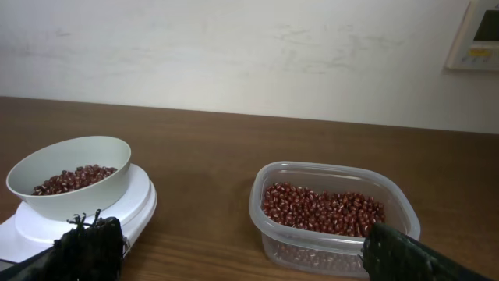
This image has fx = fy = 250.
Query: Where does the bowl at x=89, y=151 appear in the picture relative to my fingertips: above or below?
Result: Above
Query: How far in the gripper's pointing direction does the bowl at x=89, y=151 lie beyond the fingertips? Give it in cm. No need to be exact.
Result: 23 centimetres
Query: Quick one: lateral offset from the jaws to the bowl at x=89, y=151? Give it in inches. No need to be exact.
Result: Left by 8 inches
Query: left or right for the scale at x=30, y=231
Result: Left
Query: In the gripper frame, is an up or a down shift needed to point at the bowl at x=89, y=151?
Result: Down
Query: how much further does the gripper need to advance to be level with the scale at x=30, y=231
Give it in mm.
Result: 124 millimetres
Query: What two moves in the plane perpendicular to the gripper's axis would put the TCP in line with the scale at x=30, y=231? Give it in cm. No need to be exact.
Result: Left by 23 centimetres, then down by 12 centimetres
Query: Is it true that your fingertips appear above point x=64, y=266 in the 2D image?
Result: Yes
